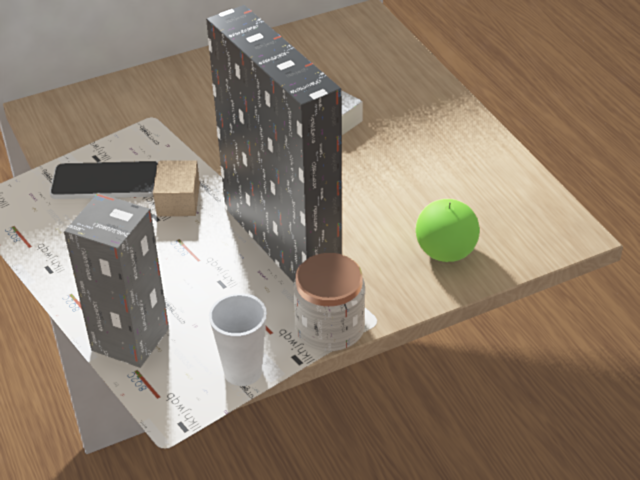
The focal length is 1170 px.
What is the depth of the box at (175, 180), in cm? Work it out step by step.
True size ≈ 7.9 cm
Opposite edges: (175, 161), (177, 215)
Apparent size = √((177 − 175)² + (215 − 161)²) = 54 px
Depth = focal length × true size ÷ apparent size = 1170 × 7.9 ÷ 54 = 171.2 cm
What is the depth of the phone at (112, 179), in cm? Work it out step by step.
True size ≈ 14.7 cm
Opposite edges: (52, 181), (155, 178)
Apparent size = √((155 − 52)² + (181 − 178)²) = 103 px
Depth = focal length × true size ÷ apparent size = 1170 × 14.7 ÷ 103 = 167.0 cm
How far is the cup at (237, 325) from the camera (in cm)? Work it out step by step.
True size ≈ 11.3 cm
Opposite edges: (237, 293), (237, 385)
Apparent size = 385 − 293 = 92 px
Depth = focal length × true size ÷ apparent size = 1170 × 11.3 ÷ 92 = 143.7 cm
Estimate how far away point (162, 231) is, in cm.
159.9
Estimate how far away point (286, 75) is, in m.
1.329
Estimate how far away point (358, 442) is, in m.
2.448
